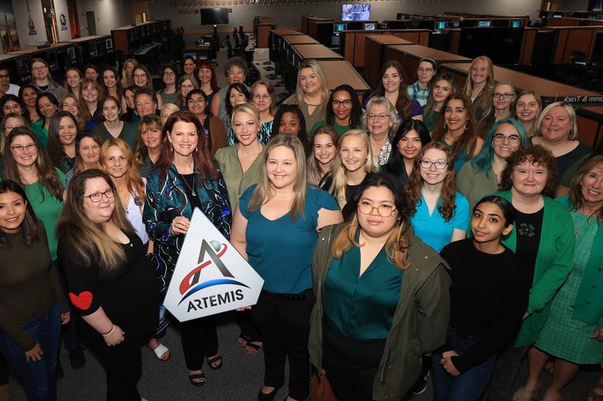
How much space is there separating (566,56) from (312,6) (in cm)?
1423

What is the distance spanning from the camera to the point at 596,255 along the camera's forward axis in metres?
2.85

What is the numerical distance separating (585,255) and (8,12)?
553 inches

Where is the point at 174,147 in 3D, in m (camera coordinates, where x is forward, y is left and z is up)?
(2.94, 0.86, 0.36)

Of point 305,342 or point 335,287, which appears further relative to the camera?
point 305,342

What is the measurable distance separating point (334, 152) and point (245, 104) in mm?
804

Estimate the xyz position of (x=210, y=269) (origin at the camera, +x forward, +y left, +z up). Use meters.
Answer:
(2.63, 0.55, -0.40)

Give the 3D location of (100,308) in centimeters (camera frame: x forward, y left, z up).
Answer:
(228, 107, -57)

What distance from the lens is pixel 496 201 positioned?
2423 mm

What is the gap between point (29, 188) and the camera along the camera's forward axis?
9.48 feet

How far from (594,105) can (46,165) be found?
495 cm

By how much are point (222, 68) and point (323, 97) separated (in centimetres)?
1330

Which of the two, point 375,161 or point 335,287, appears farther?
point 375,161

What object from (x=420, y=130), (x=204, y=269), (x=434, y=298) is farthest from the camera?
(x=420, y=130)

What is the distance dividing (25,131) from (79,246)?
1249 millimetres

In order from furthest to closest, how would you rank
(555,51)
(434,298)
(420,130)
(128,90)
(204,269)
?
(555,51) → (128,90) → (420,130) → (204,269) → (434,298)

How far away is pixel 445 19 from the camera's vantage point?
14929mm

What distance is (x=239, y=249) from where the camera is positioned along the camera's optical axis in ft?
9.19

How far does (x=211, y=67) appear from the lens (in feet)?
19.0

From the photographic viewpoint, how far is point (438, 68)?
23.9ft

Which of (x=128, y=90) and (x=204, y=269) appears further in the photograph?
(x=128, y=90)

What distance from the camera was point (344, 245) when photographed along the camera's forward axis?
7.44 ft

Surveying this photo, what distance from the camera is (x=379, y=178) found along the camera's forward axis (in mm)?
2198
